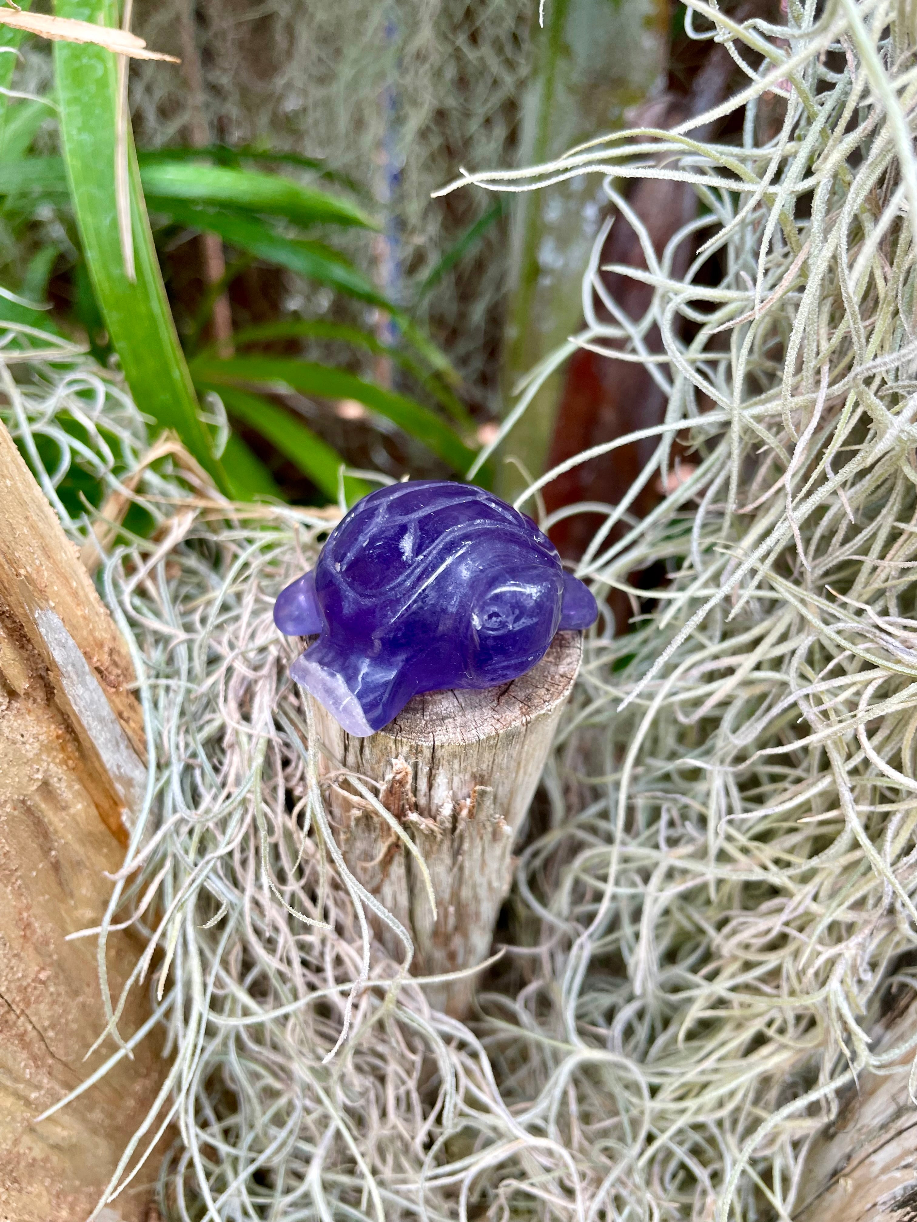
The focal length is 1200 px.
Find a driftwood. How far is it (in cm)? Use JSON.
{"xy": [448, 812], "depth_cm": 19.1}
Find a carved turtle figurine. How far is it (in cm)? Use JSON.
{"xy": [426, 600], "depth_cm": 17.9}
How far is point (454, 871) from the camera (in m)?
0.21
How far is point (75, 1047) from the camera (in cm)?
20.2
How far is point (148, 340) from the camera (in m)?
0.24
